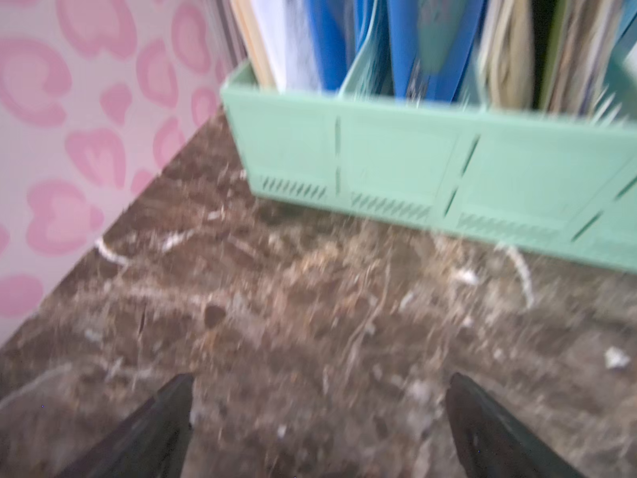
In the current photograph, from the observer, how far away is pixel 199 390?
6.05 inches

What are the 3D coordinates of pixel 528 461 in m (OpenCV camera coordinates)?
(0.047, 0.046, 0.059)

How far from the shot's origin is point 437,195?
18.9 centimetres

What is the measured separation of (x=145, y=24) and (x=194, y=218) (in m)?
0.22

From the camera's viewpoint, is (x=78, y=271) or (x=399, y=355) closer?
(x=399, y=355)

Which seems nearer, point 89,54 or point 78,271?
point 78,271

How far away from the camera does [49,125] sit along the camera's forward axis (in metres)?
0.23

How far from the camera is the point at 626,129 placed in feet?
0.41

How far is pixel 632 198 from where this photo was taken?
0.486 feet

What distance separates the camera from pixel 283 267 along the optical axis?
0.649 feet

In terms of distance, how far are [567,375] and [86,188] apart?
386mm

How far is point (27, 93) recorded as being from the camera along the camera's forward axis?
0.21 m

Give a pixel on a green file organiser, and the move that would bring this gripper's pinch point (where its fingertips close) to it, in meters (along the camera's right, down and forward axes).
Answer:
[463, 173], offset (0.092, -0.089, 0.075)

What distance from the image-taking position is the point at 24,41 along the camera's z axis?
0.21 meters

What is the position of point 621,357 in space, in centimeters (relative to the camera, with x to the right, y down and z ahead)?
(17.0, 6.2, 14.9)

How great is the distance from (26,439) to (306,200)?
0.722 feet

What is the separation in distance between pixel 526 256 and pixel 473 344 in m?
0.08

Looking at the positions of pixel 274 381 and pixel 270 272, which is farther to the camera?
pixel 270 272
